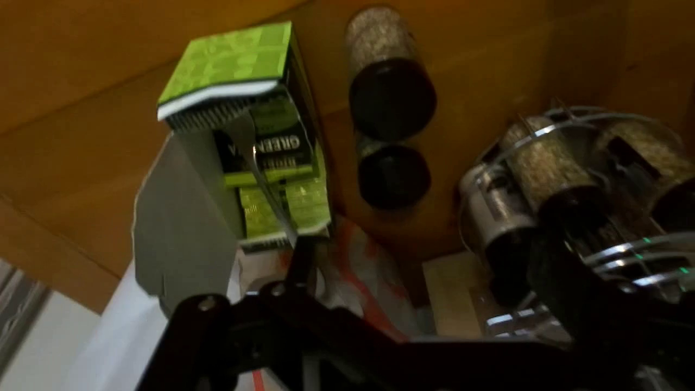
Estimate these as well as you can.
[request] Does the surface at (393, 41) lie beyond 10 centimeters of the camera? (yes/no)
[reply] yes
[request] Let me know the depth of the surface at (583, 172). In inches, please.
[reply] 9.9 inches
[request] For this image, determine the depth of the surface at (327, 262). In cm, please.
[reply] 33.1 centimeters
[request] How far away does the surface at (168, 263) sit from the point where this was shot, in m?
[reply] 0.192 meters
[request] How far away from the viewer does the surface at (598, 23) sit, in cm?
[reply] 26.9 centimeters
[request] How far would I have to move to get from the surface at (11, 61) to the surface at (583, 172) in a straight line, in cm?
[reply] 38.2 centimeters
